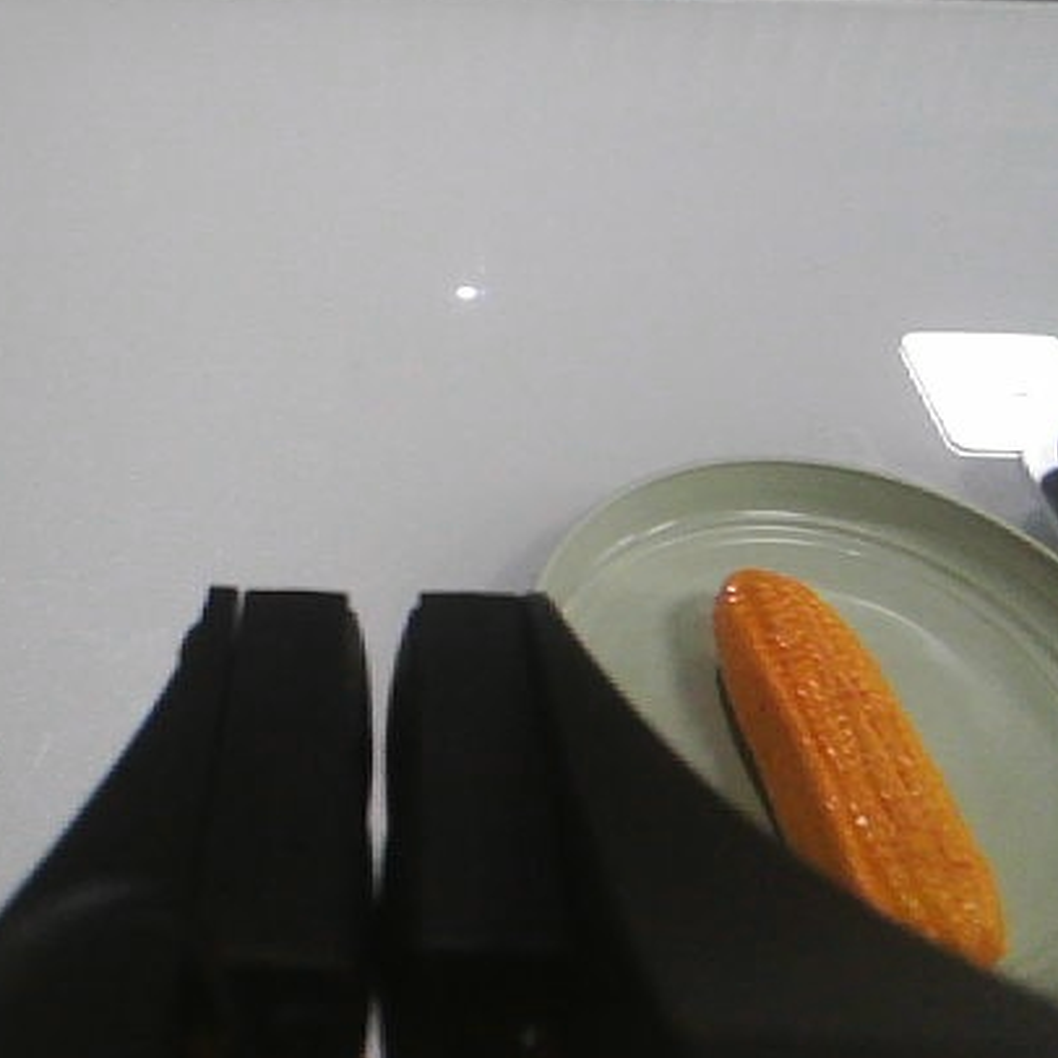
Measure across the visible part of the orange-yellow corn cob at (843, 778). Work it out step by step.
Actual span ≈ 4.4 cm
Endpoints: (775, 815), (918, 739)
Span in pixels = √((918 - 775)² + (815 - 739)²) = 162 px
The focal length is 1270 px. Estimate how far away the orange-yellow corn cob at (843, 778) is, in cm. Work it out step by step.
Distance = focal length · actual span / span in pixels = 1270 · 4.4 / 162 = 34.5 cm
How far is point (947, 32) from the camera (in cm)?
80.2
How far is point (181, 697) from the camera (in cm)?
9.4
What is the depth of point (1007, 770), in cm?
38.7
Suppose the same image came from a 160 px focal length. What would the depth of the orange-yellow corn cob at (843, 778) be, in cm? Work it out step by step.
Distance = focal length · actual span / span in pixels = 160 · 4.4 / 162 = 4.3 cm
